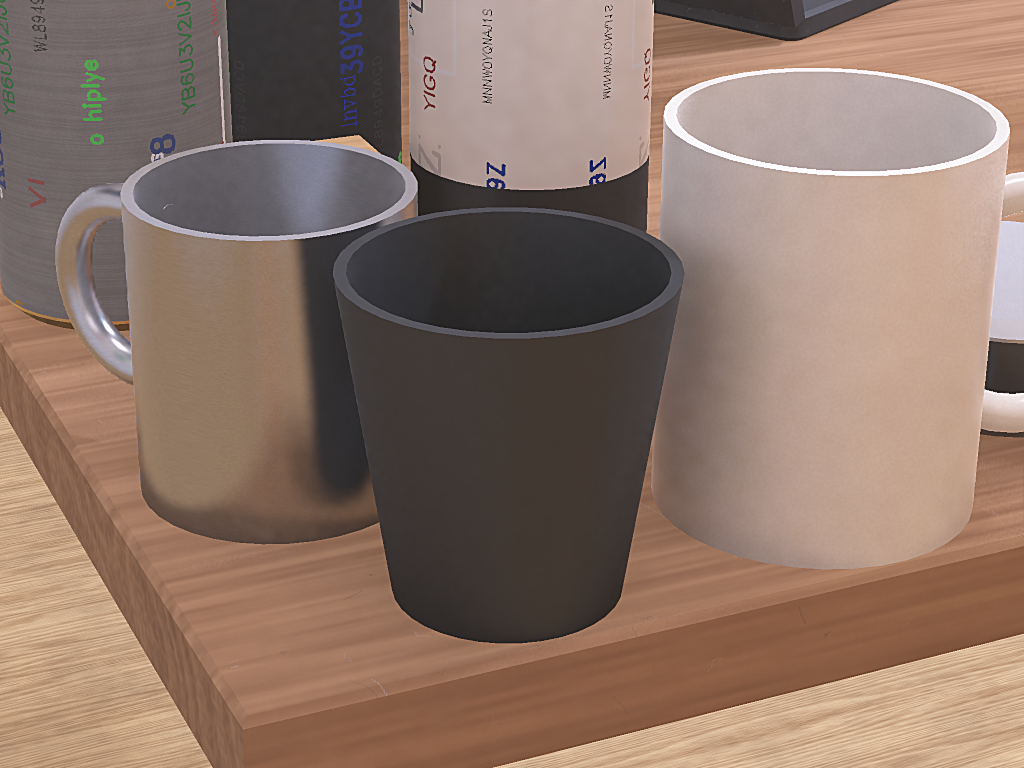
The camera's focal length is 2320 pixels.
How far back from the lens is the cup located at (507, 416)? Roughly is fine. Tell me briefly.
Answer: Estimated at 0.51m.
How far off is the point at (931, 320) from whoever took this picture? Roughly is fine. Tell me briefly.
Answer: 0.55m or so.
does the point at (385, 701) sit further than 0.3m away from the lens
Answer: yes
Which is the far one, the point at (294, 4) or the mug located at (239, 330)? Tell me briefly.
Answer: Looks like the point at (294, 4).
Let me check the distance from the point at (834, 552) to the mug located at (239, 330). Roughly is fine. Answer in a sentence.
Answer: It comes to 0.16m.
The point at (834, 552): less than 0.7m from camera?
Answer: yes
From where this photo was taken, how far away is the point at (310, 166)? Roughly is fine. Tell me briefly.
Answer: Around 0.62m.
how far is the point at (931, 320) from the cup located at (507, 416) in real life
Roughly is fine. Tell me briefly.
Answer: Close to 0.11m.
